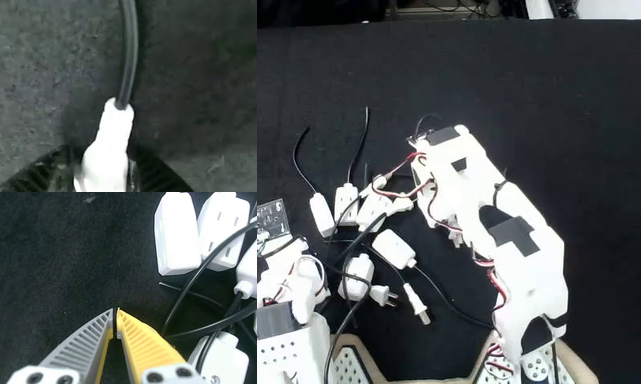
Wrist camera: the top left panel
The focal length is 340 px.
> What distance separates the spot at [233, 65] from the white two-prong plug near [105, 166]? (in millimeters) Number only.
51
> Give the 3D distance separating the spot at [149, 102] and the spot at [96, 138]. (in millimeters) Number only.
23
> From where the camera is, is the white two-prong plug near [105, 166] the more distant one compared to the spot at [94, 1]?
yes
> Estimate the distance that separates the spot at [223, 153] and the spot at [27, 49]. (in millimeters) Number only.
75
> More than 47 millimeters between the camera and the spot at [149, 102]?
yes
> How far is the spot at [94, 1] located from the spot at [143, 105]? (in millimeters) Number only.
37
